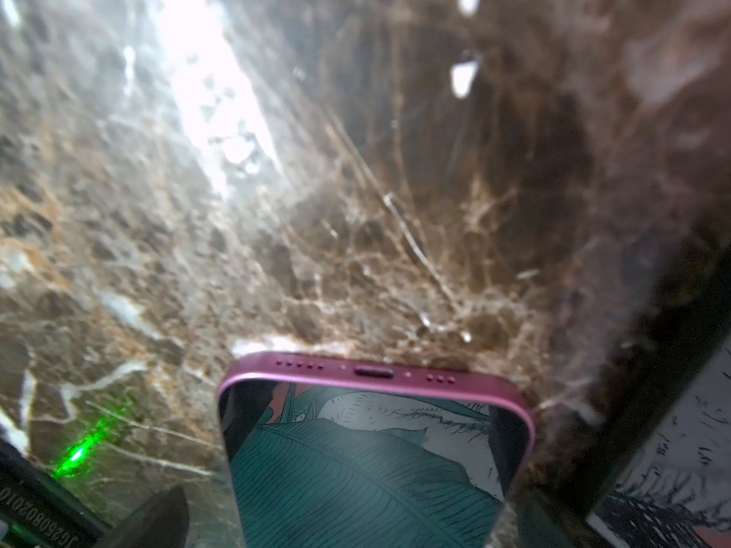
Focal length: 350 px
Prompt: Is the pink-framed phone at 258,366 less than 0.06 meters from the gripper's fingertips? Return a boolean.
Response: true

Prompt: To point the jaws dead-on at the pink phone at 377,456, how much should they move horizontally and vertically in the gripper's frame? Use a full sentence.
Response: The end effector points straight at the pink phone at 377,456 after shifting 0.007 meters right and 0.017 meters up.

